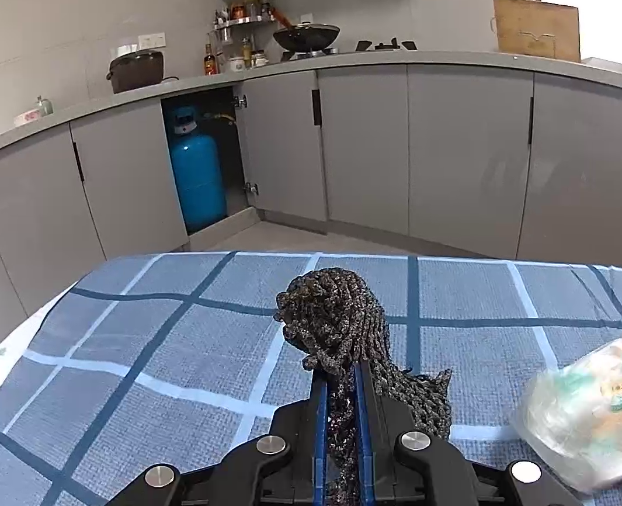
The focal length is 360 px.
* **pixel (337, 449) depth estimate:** 11.6 centimeters
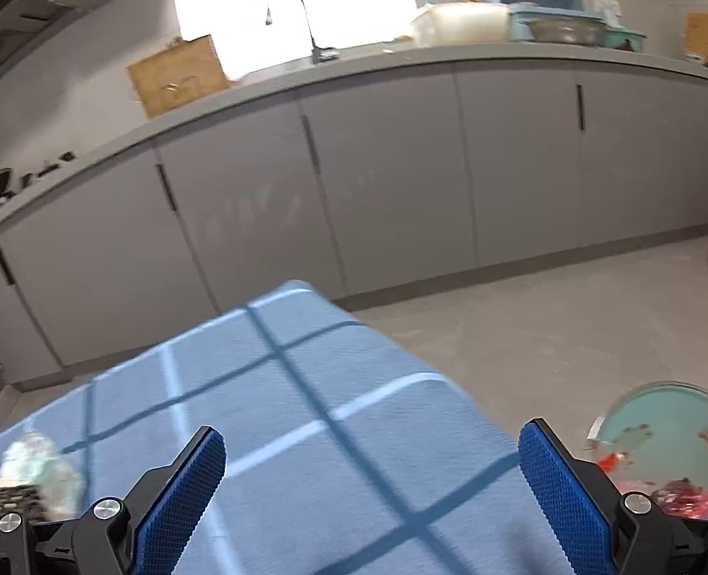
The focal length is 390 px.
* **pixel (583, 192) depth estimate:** 111.6 centimeters
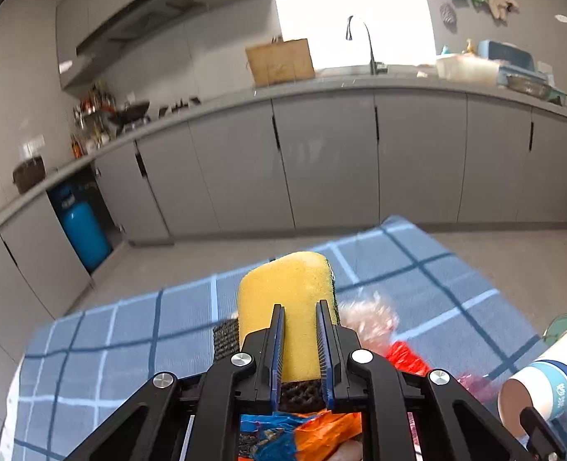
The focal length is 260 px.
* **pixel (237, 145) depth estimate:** 112.9 centimeters
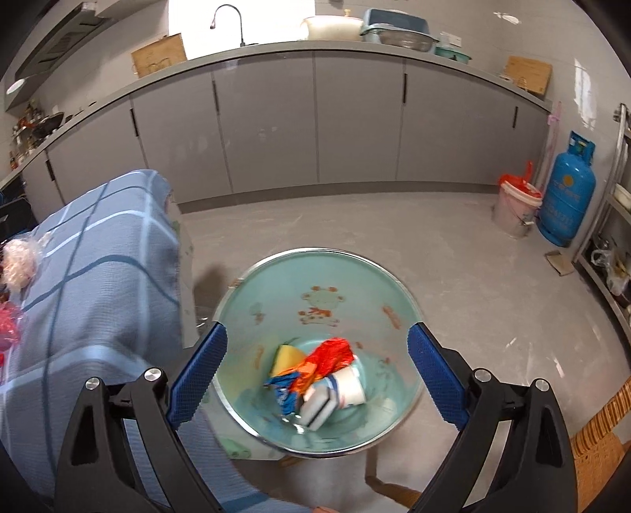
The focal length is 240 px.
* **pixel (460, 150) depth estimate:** 107.5 centimeters
